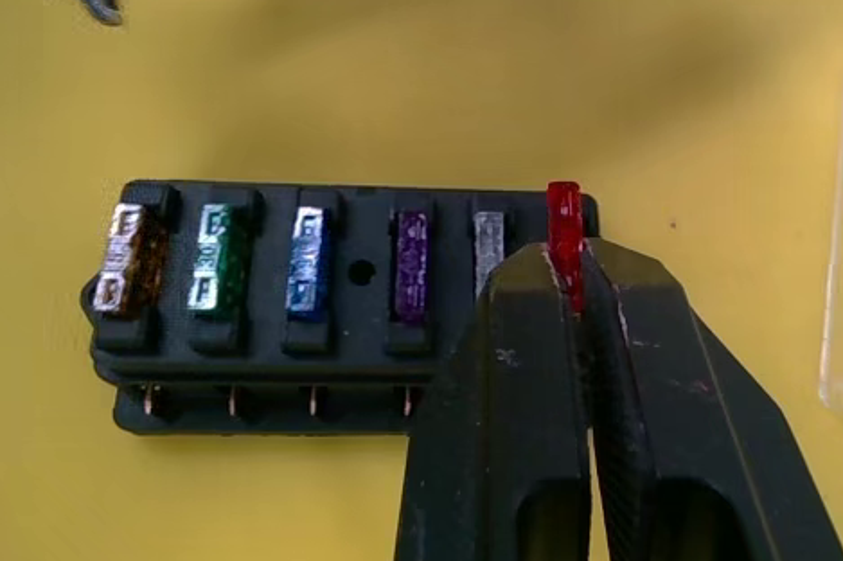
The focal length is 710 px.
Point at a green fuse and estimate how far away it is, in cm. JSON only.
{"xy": [221, 241], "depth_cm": 12.1}
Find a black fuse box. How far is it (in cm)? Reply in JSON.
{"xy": [254, 373], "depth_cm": 12.1}
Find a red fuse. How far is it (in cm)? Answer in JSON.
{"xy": [565, 205], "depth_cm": 10.4}
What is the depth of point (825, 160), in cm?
17.7
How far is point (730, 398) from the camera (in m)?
0.066
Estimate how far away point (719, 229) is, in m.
0.167
